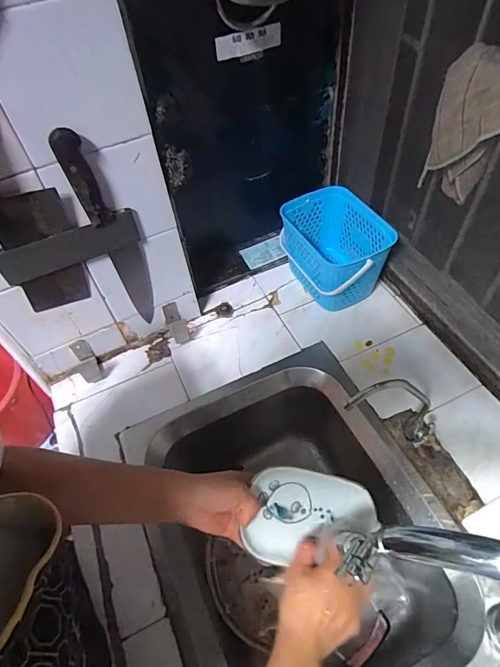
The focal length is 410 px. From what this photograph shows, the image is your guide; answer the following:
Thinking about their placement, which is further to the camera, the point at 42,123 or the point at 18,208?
the point at 42,123

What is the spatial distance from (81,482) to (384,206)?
32.24 inches

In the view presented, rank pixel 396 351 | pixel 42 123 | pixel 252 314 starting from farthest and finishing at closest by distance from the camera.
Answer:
1. pixel 252 314
2. pixel 396 351
3. pixel 42 123

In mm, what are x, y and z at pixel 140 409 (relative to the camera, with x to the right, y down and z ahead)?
(-190, 132, 716)

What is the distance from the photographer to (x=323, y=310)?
2.647 ft

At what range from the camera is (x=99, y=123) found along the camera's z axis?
616 millimetres

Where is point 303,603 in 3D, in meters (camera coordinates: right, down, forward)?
(0.055, 0.276, 0.420)

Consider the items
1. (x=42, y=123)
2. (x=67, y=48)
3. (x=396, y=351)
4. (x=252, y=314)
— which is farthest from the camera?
(x=252, y=314)

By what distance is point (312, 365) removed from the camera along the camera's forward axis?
73.6cm

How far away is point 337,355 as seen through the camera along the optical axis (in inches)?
29.38

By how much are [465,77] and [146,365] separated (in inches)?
27.08

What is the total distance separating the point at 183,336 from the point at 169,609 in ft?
1.39

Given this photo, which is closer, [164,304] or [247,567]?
[247,567]

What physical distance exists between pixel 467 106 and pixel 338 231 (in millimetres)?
290

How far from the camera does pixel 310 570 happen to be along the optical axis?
444mm

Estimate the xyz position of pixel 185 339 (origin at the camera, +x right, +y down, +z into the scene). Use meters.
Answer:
(-0.122, 0.010, 0.774)

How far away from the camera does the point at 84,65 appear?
0.51 meters

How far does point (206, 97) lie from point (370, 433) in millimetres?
660

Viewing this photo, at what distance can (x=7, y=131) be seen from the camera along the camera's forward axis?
0.46 metres

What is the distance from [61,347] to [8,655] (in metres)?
0.51

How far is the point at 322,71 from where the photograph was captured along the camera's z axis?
696 millimetres

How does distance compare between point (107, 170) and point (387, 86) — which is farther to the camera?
point (387, 86)

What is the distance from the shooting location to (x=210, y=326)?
802 millimetres
